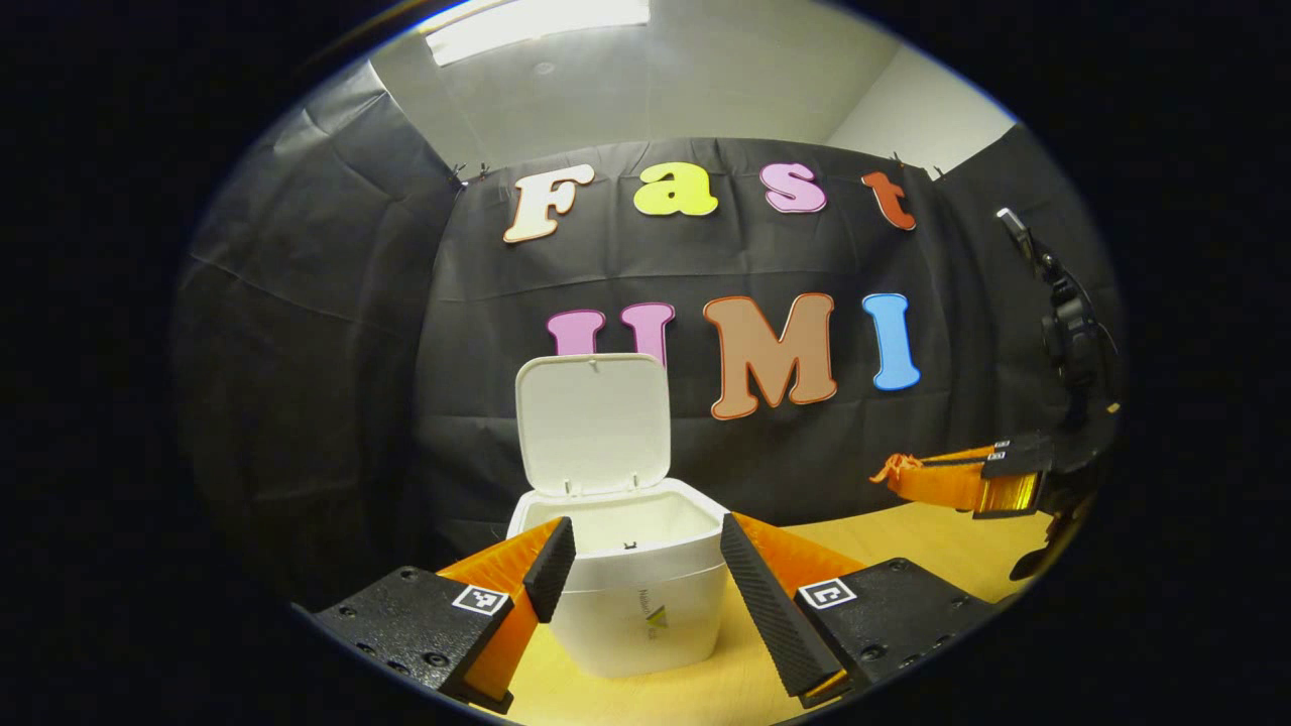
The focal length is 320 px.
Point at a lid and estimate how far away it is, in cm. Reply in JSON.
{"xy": [589, 396], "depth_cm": 38.1}
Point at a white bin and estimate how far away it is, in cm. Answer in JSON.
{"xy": [607, 457], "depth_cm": 39.0}
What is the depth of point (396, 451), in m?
0.588
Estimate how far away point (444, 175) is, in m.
0.699
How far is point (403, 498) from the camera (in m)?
0.573
